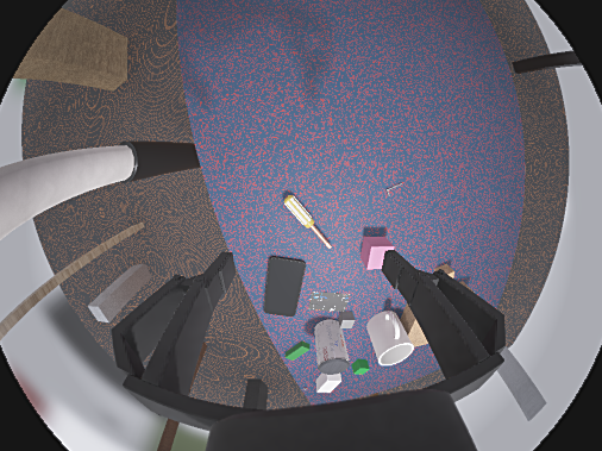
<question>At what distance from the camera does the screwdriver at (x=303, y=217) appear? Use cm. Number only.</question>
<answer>33.5</answer>
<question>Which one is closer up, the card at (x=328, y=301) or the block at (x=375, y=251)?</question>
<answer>block</answer>
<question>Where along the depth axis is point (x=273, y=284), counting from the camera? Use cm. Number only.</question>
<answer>39.3</answer>
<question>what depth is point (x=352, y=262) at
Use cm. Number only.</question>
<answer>38.7</answer>
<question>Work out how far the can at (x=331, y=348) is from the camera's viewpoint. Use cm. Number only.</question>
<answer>35.3</answer>
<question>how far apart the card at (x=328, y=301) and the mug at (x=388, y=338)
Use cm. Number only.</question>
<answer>16.1</answer>
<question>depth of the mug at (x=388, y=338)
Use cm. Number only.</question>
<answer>36.1</answer>
